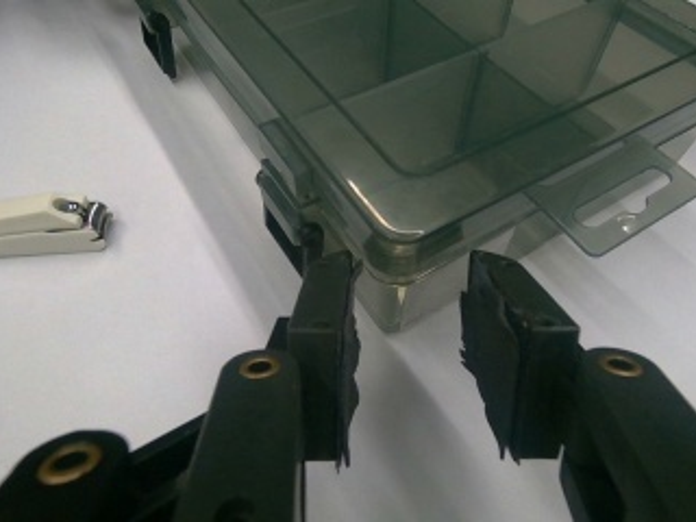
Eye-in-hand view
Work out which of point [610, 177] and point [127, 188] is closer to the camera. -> point [610, 177]
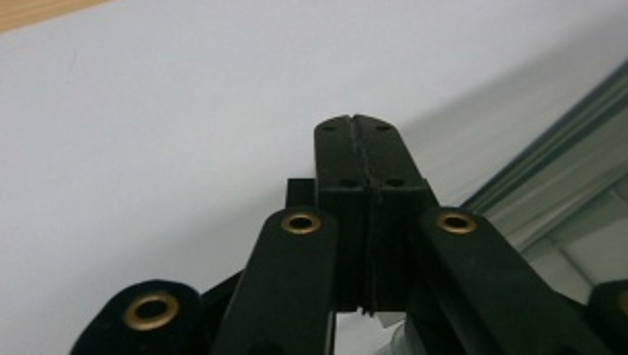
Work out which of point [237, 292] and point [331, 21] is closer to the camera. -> point [237, 292]
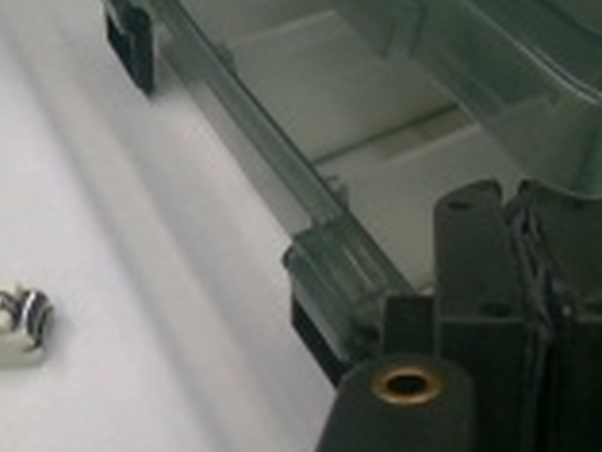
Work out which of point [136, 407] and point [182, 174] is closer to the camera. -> point [136, 407]
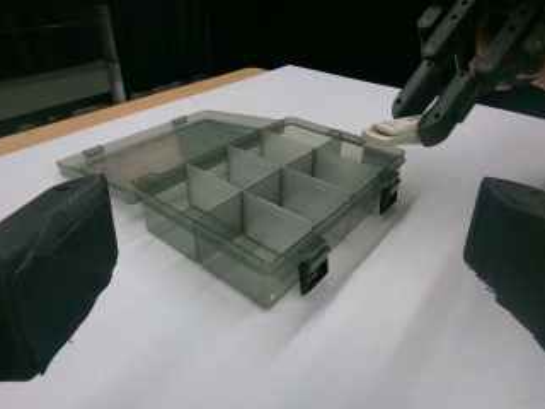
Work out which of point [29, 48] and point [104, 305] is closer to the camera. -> point [104, 305]
